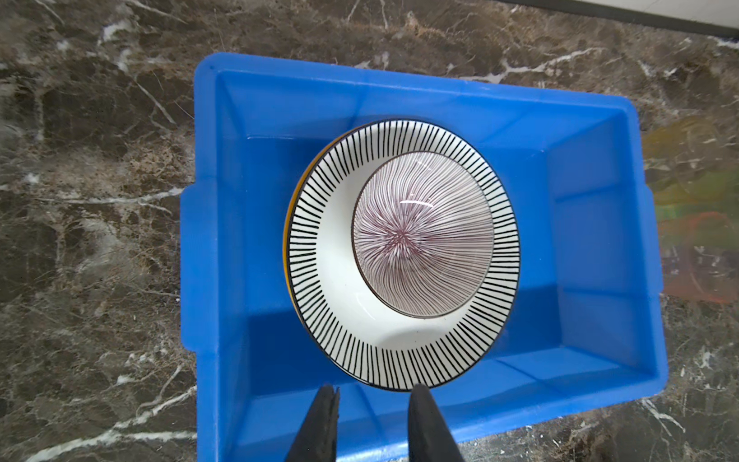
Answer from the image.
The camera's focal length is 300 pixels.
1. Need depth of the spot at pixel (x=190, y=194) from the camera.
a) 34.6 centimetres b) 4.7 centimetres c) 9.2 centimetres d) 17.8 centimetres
d) 17.8 centimetres
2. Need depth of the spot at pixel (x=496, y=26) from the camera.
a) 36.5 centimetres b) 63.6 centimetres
a) 36.5 centimetres
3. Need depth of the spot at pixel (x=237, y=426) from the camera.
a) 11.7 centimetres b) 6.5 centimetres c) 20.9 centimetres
c) 20.9 centimetres
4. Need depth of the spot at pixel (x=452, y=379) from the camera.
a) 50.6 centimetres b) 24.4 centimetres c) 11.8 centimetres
b) 24.4 centimetres
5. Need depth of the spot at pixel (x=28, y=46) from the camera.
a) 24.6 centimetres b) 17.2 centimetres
a) 24.6 centimetres
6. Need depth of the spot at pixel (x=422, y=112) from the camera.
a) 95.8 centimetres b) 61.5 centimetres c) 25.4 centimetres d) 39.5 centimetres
c) 25.4 centimetres
